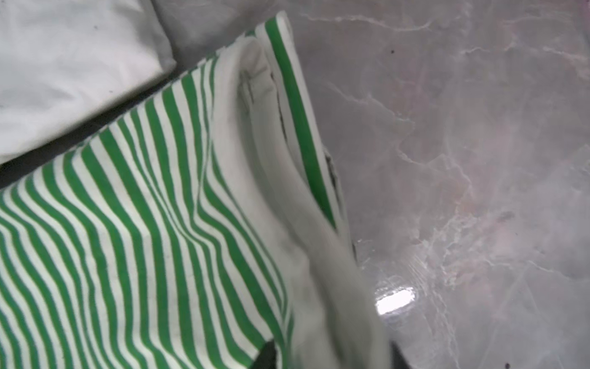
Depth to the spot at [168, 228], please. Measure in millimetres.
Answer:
Its depth is about 157 millimetres.
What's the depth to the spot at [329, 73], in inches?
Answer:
The spot at [329, 73] sits about 7.5 inches away.
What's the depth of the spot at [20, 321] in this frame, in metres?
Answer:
The spot at [20, 321] sits about 0.167 metres away.
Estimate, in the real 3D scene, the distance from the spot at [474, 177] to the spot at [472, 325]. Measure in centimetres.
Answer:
Roughly 9.8 centimetres in a straight line.
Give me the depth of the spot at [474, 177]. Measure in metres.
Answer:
The camera is 0.185 metres from the spot at [474, 177].
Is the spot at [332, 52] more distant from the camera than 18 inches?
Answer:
No.
